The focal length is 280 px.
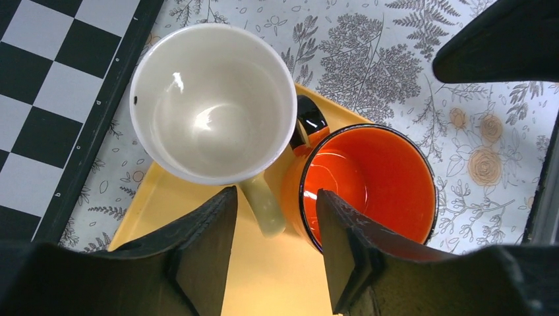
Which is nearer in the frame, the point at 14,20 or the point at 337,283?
the point at 337,283

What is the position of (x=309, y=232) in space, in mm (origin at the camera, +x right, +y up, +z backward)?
(15, -39, -153)

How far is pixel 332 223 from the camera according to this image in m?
0.107

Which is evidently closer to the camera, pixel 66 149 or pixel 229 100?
pixel 229 100

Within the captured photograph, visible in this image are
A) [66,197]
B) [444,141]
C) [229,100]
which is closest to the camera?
[229,100]

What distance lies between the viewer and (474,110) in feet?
0.934

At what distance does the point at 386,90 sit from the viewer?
0.885 feet

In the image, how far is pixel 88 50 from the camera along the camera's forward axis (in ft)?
0.687

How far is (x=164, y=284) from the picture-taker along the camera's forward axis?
0.186ft

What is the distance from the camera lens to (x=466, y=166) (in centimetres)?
27.8

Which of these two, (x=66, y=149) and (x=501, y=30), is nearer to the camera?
(x=501, y=30)

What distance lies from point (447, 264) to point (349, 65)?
0.251m

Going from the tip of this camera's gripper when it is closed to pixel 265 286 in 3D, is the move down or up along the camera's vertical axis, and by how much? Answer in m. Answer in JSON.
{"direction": "down", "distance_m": 0.085}

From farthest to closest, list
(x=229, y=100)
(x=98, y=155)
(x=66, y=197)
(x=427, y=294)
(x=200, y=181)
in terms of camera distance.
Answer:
(x=98, y=155) > (x=66, y=197) > (x=229, y=100) > (x=200, y=181) > (x=427, y=294)

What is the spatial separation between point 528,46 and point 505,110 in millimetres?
263

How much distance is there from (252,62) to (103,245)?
0.184m

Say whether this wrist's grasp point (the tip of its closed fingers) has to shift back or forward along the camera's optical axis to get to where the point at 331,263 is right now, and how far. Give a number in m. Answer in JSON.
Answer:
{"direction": "back", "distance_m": 0.040}

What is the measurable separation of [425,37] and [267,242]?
0.252 m

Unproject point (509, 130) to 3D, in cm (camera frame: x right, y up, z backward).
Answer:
(23.7, 3.1, -29.0)

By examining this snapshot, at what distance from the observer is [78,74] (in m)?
0.207

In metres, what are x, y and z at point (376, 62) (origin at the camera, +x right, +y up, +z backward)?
(0.092, 0.094, -0.270)

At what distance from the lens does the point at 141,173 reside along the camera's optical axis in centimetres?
22.8

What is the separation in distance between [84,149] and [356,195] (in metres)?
0.211

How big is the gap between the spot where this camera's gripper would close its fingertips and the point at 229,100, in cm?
6.5

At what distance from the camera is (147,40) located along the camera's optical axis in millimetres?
237

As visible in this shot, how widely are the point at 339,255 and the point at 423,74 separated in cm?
24.7

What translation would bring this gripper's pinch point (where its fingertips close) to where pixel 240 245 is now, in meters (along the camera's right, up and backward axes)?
(-0.031, -0.051, -0.085)
